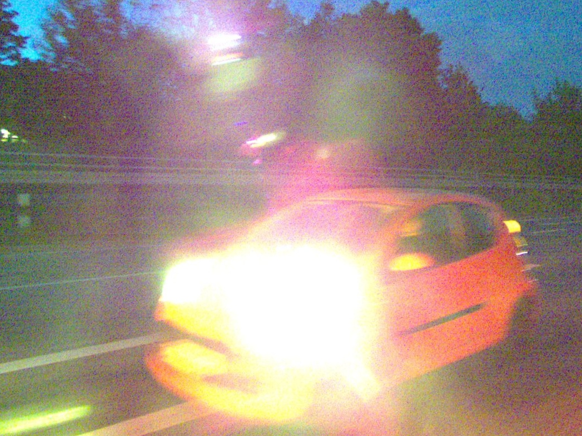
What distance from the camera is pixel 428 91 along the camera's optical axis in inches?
1134

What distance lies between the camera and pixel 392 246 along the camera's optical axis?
466 cm

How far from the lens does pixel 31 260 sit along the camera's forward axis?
1037cm

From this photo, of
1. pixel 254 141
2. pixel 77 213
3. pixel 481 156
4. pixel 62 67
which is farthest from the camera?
pixel 481 156

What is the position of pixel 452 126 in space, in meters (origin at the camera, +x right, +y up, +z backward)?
(9.14, 5.01, -31.67)

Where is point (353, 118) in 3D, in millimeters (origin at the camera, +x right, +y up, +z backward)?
(2923, 4596, -26212)

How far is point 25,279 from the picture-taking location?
8372 millimetres

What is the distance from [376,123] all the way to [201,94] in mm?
9091

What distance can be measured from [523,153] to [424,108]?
597 inches

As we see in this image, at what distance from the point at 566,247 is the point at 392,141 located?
48.4 feet

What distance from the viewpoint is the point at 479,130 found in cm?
3361

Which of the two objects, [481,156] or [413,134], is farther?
[481,156]

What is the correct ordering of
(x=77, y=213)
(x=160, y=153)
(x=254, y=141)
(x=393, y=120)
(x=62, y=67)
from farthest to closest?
1. (x=393, y=120)
2. (x=254, y=141)
3. (x=160, y=153)
4. (x=62, y=67)
5. (x=77, y=213)

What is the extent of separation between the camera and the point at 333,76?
1016 inches

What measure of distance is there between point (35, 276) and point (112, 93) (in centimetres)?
1105

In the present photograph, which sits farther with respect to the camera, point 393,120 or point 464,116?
point 464,116

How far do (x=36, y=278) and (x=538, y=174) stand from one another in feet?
127

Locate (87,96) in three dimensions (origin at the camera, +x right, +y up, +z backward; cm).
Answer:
(-683, 391, -1796)

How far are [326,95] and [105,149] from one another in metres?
11.0

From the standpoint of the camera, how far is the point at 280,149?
23881 millimetres

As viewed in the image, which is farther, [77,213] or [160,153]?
[160,153]

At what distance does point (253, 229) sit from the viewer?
183 inches

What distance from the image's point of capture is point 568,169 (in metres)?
44.2
